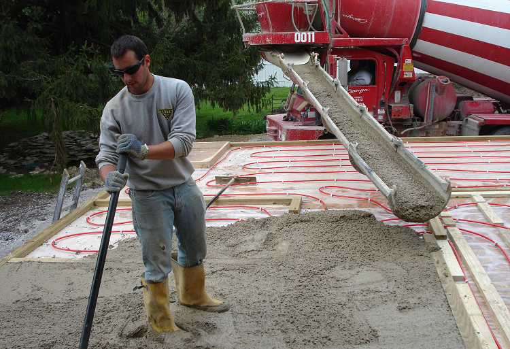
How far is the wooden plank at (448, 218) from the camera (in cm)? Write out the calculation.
Endpoints: (443, 211), (452, 227)
Real size: about 15.5 cm
Apparent size = sqrt((452 - 443)^2 + (227 - 211)^2) = 18 px
Focal length: about 440 px
Distance = focal length * real size / apparent size = 440 * 15.5 / 18 = 378.9 cm
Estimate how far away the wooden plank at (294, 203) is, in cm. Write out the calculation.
Endpoints: (295, 195), (295, 213)
Real size: about 17.5 cm
Apparent size = 213 - 195 = 18 px
Distance = focal length * real size / apparent size = 440 * 17.5 / 18 = 427.8 cm
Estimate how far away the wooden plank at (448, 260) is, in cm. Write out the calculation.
Endpoints: (441, 239), (460, 281)
Real size: about 32.3 cm
Apparent size = sqrt((460 - 441)^2 + (281 - 239)^2) = 46 px
Distance = focal length * real size / apparent size = 440 * 32.3 / 46 = 309.0 cm
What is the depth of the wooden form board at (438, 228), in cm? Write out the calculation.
Endpoints: (432, 218), (443, 239)
Real size: about 19.1 cm
Apparent size = sqrt((443 - 432)^2 + (239 - 218)^2) = 24 px
Distance = focal length * real size / apparent size = 440 * 19.1 / 24 = 350.2 cm
